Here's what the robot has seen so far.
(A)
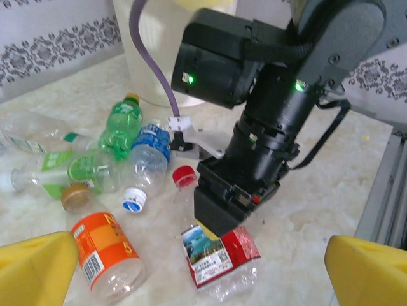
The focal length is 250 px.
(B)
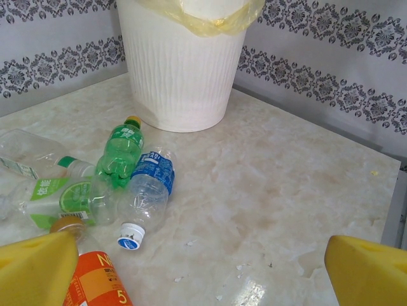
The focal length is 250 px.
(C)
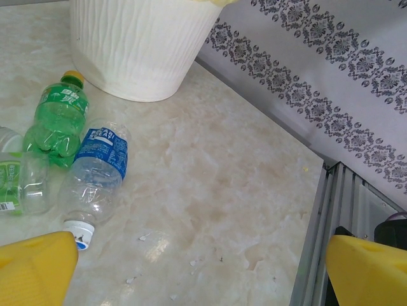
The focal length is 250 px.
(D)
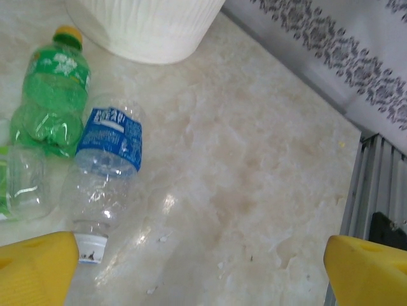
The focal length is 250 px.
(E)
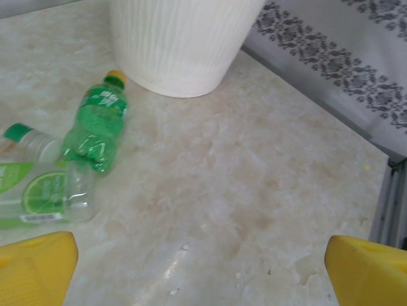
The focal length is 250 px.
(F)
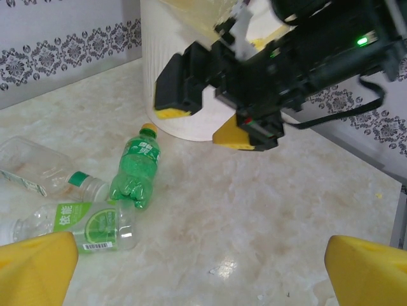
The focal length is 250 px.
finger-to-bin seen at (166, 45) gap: 13.6 in
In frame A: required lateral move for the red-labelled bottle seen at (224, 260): right
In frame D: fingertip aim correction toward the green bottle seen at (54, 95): 5.5 in left, then 0.8 in up
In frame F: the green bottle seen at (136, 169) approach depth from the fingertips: 10.2 in
